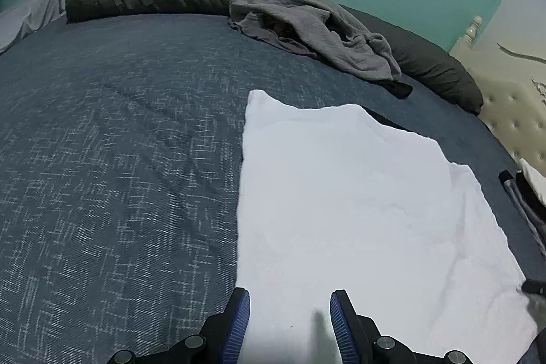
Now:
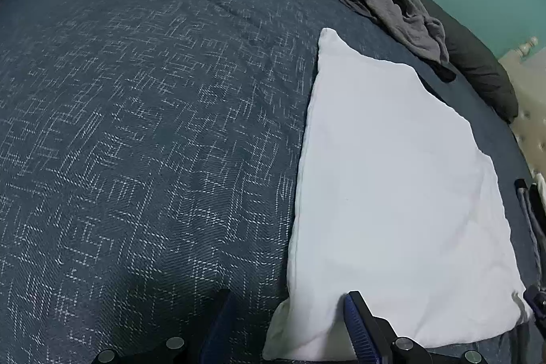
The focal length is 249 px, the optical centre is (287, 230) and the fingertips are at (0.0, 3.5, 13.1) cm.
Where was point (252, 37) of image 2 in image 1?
[166, 136]
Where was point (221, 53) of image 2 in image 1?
[133, 172]
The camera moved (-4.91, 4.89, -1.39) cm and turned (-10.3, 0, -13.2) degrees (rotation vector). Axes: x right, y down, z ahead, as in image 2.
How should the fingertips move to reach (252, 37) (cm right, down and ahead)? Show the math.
In image 1: (166, 136)
Lens distortion: too large to triangulate
Depth: about 19.5 cm
Right of the camera: about -3.6 cm
Down from the camera: about -19.7 cm
Offset = (right, down, depth) - fingertips = (-3.6, -19.7, 19.5) - (0.0, 3.5, 13.1) = (-3.6, -23.2, 6.4) cm
Would closing now pinch that exact spot? no
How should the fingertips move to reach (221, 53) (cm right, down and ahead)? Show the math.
In image 1: (133, 172)
Lens distortion: too large to triangulate
Depth: about 17.0 cm
Right of the camera: about -5.8 cm
Down from the camera: about -15.4 cm
Offset = (right, down, depth) - fingertips = (-5.8, -15.4, 17.0) - (0.0, 3.5, 13.1) = (-5.8, -18.9, 3.9) cm
Would closing now pinch that exact spot? no
